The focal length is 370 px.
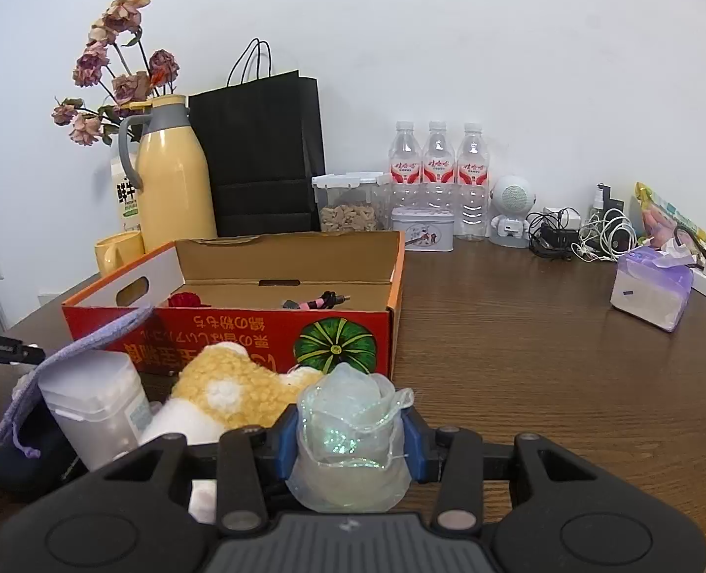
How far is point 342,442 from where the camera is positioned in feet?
0.381

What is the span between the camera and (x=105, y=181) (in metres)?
0.829

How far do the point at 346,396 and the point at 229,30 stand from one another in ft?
2.752

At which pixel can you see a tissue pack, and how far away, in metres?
(651, 291), 0.329 metres

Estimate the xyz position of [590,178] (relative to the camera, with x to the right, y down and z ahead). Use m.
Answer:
(0.477, -0.233, 0.608)

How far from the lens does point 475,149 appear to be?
2.029 ft

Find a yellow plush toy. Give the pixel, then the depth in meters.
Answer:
(232, 389), 0.178 meters

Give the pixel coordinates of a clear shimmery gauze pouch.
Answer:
(350,439)

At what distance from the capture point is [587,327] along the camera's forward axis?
0.337m

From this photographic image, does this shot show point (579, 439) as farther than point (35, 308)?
No

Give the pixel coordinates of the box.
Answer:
(232, 335)

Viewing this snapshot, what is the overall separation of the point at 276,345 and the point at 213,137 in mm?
552

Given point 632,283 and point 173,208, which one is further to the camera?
point 173,208

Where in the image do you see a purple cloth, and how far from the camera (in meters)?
(84, 348), 0.164 meters

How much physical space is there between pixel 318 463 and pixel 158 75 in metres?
0.644

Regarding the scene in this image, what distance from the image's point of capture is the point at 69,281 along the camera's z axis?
99.5 cm

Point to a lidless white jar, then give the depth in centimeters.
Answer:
(96, 409), 14.4 centimeters

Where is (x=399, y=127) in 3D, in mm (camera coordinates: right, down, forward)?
(85, -300, 639)

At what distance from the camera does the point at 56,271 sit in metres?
0.996

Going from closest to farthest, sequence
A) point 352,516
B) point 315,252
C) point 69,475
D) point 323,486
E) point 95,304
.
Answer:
point 352,516 → point 323,486 → point 69,475 → point 95,304 → point 315,252

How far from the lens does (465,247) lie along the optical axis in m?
0.627

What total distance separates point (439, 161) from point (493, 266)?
9.09 inches

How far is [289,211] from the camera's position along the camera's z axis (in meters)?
0.648
